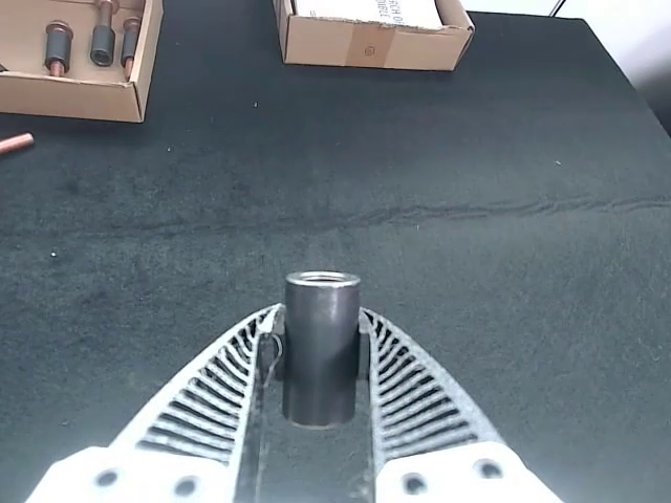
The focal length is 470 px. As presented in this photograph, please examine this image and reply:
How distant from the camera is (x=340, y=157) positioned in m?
0.43

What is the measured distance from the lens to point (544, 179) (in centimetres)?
45.3

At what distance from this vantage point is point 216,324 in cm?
32.7

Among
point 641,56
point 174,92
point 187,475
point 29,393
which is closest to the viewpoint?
point 187,475

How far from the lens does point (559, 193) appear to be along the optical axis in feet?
1.47

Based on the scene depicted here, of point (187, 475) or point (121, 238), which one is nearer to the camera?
point (187, 475)

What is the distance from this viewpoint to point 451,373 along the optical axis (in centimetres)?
33.5

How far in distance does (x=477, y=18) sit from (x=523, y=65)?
9.2 centimetres

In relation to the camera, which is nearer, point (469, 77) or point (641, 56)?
point (469, 77)

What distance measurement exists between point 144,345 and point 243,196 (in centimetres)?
14.0

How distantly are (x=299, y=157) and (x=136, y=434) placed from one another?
0.35m

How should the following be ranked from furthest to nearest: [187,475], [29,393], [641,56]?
[641,56] → [29,393] → [187,475]

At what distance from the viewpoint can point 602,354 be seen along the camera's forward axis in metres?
0.36

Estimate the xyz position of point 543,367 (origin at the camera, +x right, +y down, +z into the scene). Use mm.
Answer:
(154, 90, 349)

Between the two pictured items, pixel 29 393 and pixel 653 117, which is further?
pixel 653 117

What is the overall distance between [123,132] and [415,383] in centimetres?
38.2

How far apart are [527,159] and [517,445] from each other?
0.27 metres

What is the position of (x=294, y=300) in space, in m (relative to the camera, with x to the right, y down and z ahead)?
(-0.010, 0.014, 0.121)

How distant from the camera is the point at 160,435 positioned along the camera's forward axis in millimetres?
87

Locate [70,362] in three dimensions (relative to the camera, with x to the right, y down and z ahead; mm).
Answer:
(-164, 74, 299)

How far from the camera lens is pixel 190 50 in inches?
18.65

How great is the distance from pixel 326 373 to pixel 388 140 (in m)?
0.36

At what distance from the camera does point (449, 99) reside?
1.623 ft
